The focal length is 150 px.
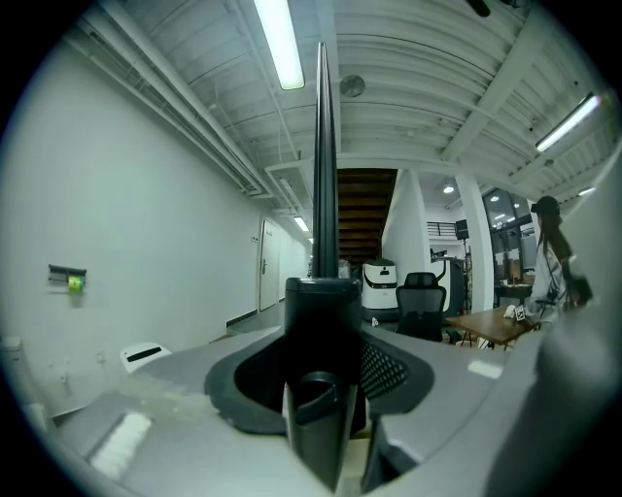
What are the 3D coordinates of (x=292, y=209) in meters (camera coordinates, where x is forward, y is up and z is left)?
(3.096, 0.874, 0.436)

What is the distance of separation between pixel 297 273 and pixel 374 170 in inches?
130.93

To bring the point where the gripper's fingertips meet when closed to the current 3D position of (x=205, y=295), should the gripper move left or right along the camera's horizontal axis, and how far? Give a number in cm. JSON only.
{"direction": "left", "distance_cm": 136.9}

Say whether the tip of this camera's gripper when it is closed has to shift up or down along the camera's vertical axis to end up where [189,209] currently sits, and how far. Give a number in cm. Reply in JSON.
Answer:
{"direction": "up", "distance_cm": 50.4}

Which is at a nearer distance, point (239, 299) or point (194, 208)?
point (194, 208)

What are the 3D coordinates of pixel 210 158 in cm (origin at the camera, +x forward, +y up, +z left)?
(149.3, 117.6, 131.4)

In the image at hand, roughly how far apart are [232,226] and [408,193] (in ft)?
8.74

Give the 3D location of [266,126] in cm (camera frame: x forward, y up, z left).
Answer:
(139.1, 145.2, 53.5)

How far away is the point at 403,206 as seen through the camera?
78.22 inches

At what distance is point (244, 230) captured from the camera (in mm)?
2378

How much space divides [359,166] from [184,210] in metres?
2.14

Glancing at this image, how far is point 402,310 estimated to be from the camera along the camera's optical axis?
4.155ft

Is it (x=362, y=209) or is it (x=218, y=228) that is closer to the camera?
(x=218, y=228)

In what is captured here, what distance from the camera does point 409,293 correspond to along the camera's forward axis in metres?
1.28

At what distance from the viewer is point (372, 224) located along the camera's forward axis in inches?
105.38

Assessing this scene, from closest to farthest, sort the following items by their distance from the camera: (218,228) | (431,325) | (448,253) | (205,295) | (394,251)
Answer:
(431,325) < (205,295) < (218,228) < (394,251) < (448,253)

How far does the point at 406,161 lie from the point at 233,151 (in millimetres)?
2094

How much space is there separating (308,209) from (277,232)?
92.1 centimetres

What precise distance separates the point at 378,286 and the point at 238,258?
230.5 cm

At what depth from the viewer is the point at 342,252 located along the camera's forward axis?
305.5 cm

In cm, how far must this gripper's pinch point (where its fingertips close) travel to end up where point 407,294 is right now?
157.0

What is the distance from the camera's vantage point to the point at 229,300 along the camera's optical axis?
2.04 m

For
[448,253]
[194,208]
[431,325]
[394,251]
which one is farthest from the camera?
[448,253]

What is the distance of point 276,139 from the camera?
62.53 inches

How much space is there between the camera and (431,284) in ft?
3.93

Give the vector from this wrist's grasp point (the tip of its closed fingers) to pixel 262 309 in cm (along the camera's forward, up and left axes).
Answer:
(284.2, -124.2, 107.1)
